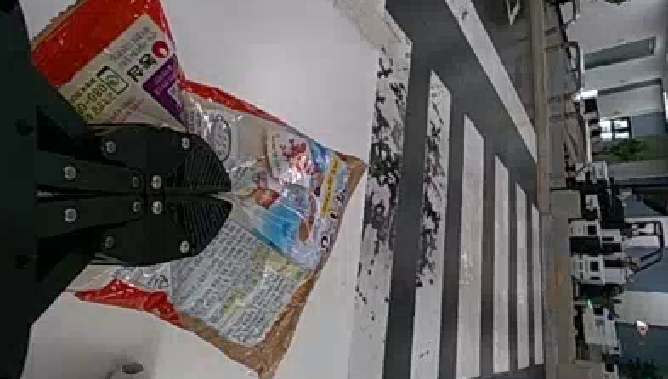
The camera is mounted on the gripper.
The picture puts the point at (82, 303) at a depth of 0.30 meters.
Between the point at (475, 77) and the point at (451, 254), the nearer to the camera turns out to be the point at (451, 254).
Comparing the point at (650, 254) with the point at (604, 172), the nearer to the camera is the point at (604, 172).
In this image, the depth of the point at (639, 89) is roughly 10.27 meters.
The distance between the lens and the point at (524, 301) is 4.47 meters.
